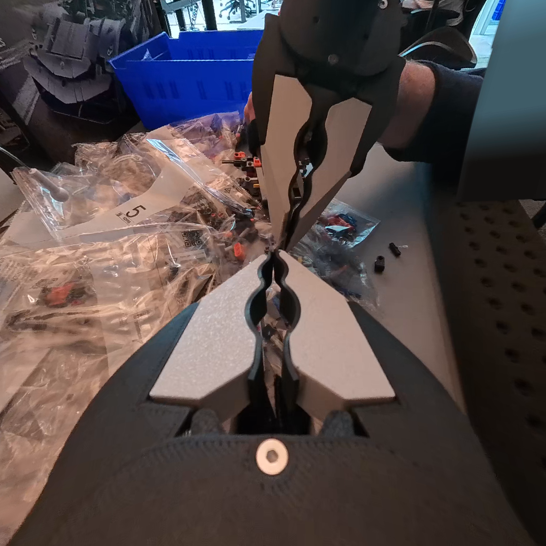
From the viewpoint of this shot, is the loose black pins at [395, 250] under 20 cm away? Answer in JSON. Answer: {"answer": false}
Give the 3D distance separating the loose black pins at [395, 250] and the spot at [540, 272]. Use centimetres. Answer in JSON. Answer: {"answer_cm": 11.7}
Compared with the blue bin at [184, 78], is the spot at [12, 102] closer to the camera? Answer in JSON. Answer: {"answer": true}
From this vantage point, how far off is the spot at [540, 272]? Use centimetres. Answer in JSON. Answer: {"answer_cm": 22.1}
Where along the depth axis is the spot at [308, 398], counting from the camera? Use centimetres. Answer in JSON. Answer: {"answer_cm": 6.9}
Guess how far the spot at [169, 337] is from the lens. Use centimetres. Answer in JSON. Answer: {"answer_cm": 8.0}
